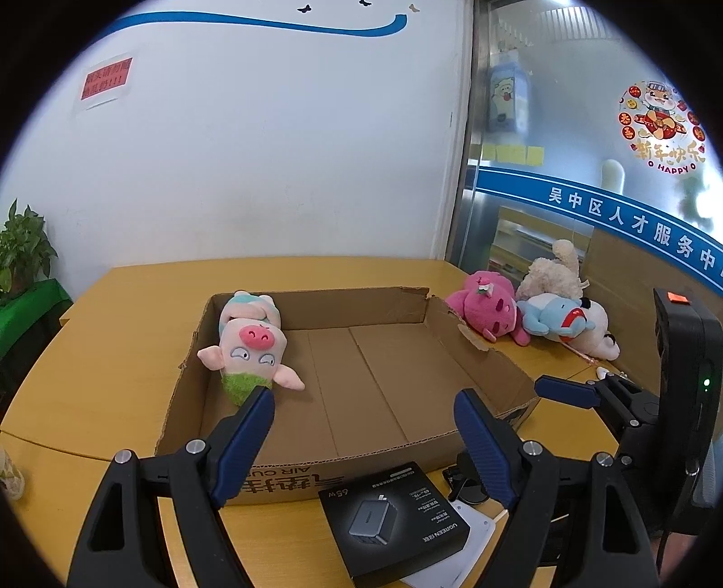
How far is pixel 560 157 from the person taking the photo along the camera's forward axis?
0.616 meters

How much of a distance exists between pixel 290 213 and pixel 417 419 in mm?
790

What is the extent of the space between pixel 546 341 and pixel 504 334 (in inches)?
6.23

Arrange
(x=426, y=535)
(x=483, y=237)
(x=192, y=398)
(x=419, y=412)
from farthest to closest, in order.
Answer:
1. (x=483, y=237)
2. (x=419, y=412)
3. (x=192, y=398)
4. (x=426, y=535)

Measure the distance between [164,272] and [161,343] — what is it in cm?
43.2

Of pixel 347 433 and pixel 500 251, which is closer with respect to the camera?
pixel 347 433

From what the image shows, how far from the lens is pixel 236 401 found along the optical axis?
1.027ft

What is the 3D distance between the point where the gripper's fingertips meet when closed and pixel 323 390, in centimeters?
27.2

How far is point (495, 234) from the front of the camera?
96.1 centimetres

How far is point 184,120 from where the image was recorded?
23.41 inches

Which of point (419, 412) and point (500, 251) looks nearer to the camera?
point (419, 412)

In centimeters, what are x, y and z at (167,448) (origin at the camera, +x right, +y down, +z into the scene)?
(-17.3, 11.9, 18.0)

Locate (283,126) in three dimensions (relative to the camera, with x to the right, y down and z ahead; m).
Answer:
(-0.261, -0.608, 0.730)

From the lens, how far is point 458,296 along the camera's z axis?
0.648 metres

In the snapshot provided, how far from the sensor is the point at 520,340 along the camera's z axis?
0.565 m

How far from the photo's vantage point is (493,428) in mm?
81

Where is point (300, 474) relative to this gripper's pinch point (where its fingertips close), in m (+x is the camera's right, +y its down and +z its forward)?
(-0.052, 0.100, 0.070)

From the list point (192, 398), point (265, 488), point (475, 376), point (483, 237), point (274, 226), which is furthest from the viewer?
point (483, 237)

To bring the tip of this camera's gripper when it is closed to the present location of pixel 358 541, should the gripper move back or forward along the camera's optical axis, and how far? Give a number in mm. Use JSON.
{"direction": "forward", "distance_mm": 30}

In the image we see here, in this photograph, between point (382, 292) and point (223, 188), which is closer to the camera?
point (382, 292)

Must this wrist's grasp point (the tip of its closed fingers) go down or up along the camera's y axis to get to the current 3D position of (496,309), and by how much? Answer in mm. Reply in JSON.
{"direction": "up", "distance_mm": 43}

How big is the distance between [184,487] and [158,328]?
54.8 cm

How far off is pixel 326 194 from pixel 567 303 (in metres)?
0.808

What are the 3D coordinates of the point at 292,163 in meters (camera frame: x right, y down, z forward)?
(-0.235, -0.495, 0.805)

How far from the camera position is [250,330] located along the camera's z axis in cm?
31.4

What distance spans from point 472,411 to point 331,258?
923 mm

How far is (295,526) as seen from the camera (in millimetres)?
207
